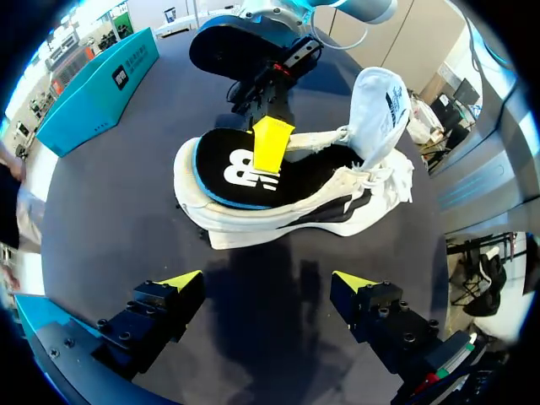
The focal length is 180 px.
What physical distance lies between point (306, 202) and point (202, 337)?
0.195 m

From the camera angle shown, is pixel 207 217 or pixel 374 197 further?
pixel 374 197

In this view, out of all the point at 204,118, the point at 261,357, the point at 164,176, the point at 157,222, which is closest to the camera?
the point at 261,357

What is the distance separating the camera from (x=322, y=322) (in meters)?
0.174

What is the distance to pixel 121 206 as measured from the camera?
0.664 feet

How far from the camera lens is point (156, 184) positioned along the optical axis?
21.6cm

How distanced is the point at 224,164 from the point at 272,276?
136 mm

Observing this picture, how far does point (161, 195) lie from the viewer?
0.212 metres

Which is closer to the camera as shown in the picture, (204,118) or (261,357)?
(261,357)

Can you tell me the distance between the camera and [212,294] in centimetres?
17.9

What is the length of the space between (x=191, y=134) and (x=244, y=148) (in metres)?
0.178

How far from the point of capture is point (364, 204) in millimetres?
166

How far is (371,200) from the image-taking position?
0.167m

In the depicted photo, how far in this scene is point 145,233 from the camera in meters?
0.195

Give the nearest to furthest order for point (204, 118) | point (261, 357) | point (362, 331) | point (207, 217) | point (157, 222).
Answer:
point (362, 331) → point (207, 217) → point (261, 357) → point (157, 222) → point (204, 118)

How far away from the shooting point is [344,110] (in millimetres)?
282

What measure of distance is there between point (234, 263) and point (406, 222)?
10.22 inches

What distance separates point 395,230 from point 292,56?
255 mm

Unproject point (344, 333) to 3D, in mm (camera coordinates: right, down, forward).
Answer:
(96, 162, 169)

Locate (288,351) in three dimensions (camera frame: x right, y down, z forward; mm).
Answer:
(23, 174, 161)

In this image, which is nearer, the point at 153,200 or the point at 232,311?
the point at 232,311

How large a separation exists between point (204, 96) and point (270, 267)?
1.025 feet

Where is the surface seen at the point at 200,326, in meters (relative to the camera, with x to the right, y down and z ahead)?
(-0.081, 0.142, 0.165)
